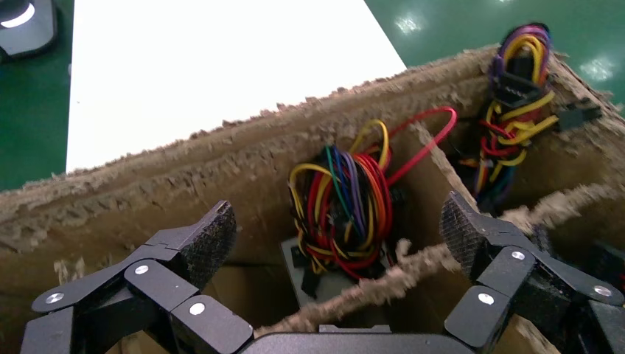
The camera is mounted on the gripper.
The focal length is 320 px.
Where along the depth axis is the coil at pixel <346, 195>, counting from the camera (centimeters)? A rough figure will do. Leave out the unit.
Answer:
18
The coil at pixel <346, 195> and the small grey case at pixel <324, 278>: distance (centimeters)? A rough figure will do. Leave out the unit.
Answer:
9
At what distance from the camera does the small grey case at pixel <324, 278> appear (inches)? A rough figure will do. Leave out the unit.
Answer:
10
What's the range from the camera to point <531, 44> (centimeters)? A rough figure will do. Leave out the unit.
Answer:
18
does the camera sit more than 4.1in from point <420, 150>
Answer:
Yes
